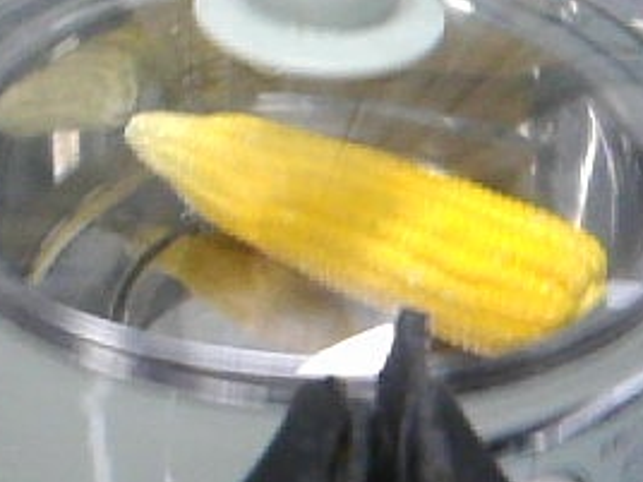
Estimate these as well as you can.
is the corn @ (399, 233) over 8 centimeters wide no
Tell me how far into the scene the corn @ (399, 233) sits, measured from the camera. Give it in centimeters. 30.7 centimeters
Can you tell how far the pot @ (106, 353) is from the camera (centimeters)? 26.3 centimeters
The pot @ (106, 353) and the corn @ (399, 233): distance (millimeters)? 83 millimeters
